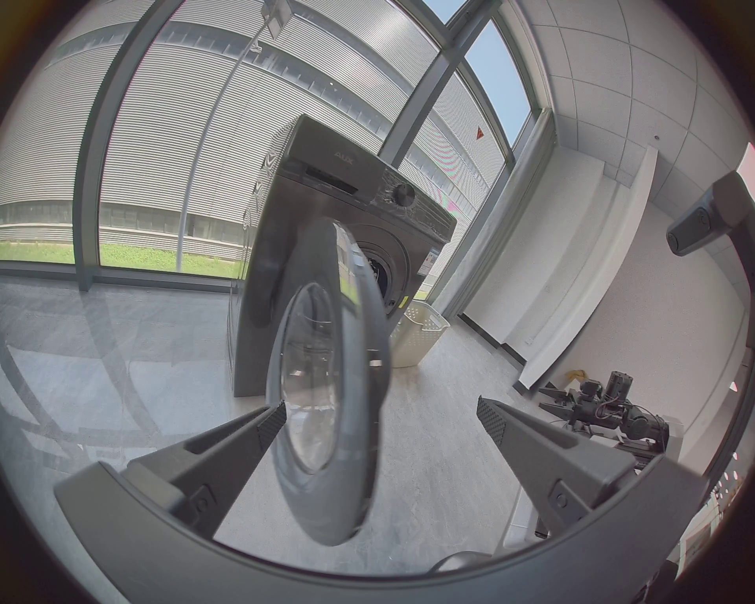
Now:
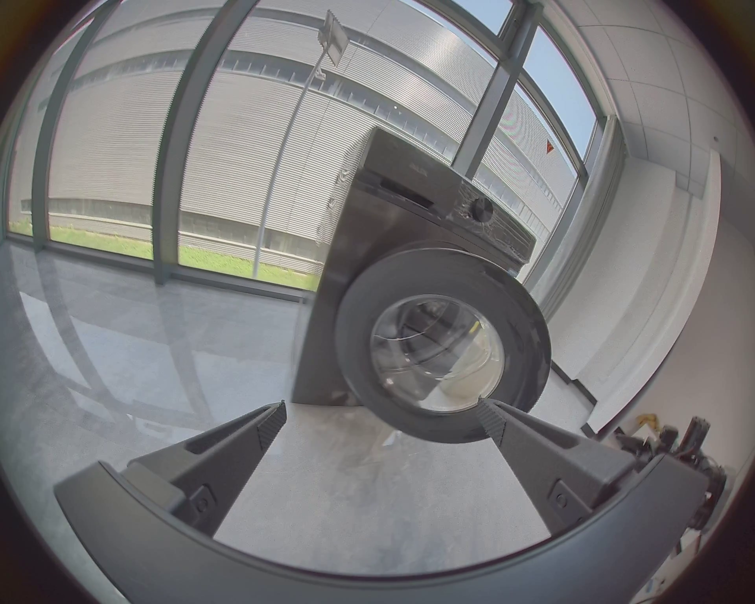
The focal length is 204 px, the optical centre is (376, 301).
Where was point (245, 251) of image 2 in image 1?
[166, 240]
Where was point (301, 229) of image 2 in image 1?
[227, 212]
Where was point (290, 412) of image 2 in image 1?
[235, 407]
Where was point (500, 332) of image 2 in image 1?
moved
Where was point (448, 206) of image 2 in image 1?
[372, 192]
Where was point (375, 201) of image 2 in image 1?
[300, 189]
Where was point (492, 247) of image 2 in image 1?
[416, 229]
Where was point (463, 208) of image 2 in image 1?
[386, 194]
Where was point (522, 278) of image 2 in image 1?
[449, 255]
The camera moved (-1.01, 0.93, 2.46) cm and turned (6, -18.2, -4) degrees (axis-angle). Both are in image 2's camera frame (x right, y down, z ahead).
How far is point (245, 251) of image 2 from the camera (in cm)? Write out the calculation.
In image 1: (166, 240)
Lens distortion: too large to triangulate
Estimated depth ≈ 101.3 cm
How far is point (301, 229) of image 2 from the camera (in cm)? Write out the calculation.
In image 1: (227, 212)
Lens distortion: too large to triangulate
Estimated depth ≈ 105.1 cm
